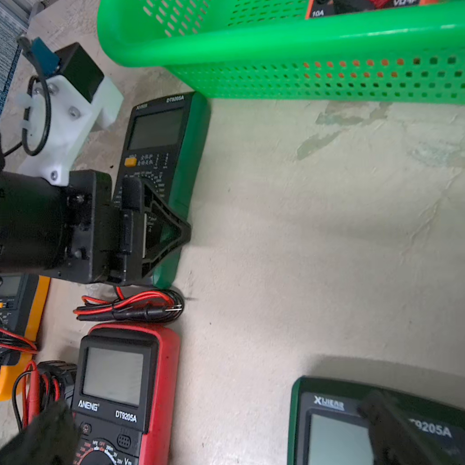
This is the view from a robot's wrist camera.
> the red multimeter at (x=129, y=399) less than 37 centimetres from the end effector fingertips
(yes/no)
yes
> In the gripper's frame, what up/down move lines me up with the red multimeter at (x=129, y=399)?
down 10.6 centimetres
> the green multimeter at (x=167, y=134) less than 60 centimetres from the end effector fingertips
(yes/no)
yes
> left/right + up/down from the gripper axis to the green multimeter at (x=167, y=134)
left 5.0 centimetres / up 4.9 centimetres
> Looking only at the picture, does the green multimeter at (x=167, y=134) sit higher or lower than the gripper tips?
higher
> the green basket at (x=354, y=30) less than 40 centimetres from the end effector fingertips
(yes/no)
yes
